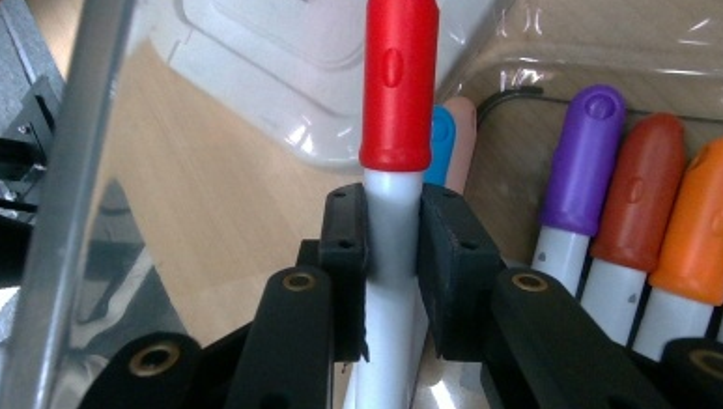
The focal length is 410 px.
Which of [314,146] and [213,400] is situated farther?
[314,146]

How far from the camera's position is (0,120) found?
1.306 meters

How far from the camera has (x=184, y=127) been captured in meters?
0.209

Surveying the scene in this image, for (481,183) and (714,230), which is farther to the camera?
(481,183)

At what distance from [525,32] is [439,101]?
4.0 cm

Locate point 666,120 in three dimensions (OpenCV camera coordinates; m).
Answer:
(0.090, -0.025, 0.121)

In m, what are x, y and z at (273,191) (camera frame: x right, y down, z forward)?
(-0.041, -0.006, 0.189)

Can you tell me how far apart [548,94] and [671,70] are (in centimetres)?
3.8

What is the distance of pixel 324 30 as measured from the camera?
0.572ft

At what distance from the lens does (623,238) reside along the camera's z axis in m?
0.122

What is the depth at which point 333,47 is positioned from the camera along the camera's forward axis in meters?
0.173

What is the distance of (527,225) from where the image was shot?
5.95 inches

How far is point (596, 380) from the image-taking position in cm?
5.2

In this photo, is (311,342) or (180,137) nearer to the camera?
(311,342)

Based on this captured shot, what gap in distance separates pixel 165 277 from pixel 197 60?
0.371ft

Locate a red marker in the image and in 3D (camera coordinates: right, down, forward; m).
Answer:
(396, 81), at (0.008, -0.027, 0.089)

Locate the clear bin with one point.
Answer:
[609,34]

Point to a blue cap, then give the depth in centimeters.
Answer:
[441,146], 13.3 centimeters

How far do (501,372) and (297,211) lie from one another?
12.9 centimetres

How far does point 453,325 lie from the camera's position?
78mm
